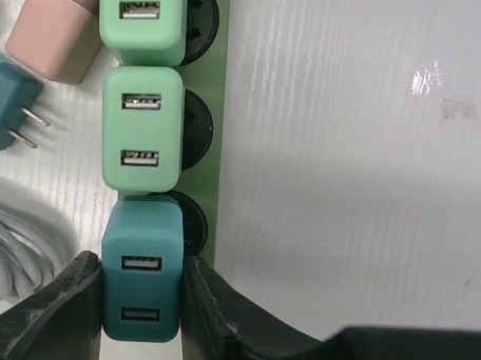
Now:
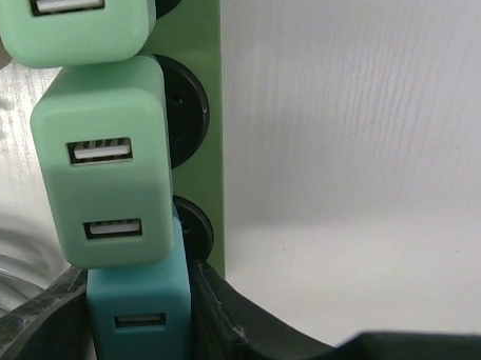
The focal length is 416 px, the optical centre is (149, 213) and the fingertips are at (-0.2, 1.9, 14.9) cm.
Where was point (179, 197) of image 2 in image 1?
[184, 194]
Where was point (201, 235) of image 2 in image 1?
[198, 228]
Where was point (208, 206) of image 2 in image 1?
[205, 206]
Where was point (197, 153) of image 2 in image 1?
[202, 161]
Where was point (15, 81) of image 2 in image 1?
[75, 102]
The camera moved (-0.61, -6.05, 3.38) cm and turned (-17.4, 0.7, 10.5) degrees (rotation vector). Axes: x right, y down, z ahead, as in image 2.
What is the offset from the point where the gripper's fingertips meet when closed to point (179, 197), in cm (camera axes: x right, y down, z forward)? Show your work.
Match in image 1: (184, 194)
Lens distortion: small
Corrected for the turn = (184, 194) rotated by (17.4, -0.7, -10.5) degrees = (165, 56)
Shift in y = 56 - 197 = -141 px
Pixels from centre = 56 - 213 = -157 px
Depth = (focal length × move down - pixels from centre × move ahead) / shift = (416 × (-6.05) - (-157) × 3.38) / (-141) = (-2516.8 - (-530.66)) / (-141) = -1986.14 / (-141) = 14.1 cm
Right of the camera = (x - centre x) × depth / focal length = (179 - 149) × 14.1 / 416 = 1.0 cm
Down from the camera = (y - centre y) × depth / focal length = (197 - 213) × 14.1 / 416 = -0.5 cm
From the fingertips = (right, down, depth) - fingertips = (1.0, -0.5, 14.1) - (-0.2, 1.9, 14.9) = (1.2, -2.4, -0.8) cm
Between the fingers? no
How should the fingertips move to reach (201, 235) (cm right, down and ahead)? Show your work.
Match in image 1: (198, 228)
Lens distortion: small
Corrected for the turn = (198, 228) rotated by (17.4, -0.7, -10.5) degrees = (185, 90)
Shift in y = 90 - 235 = -145 px
Pixels from centre = 90 - 213 = -123 px
Depth = (focal length × move down - pixels from centre × move ahead) / shift = (416 × (-6.05) - (-123) × 3.38) / (-145) = (-2516.8 - (-415.74)) / (-145) = -2101.06 / (-145) = 14.5 cm
Right of the camera = (x - centre x) × depth / focal length = (201 - 149) × 14.5 / 416 = 1.8 cm
Down from the camera = (y - centre y) × depth / focal length = (235 - 213) × 14.5 / 416 = 0.8 cm
From the fingertips = (right, down, depth) - fingertips = (1.8, 0.8, 14.5) - (-0.2, 1.9, 14.9) = (2.0, -1.1, -0.4) cm
Between the fingers? maybe
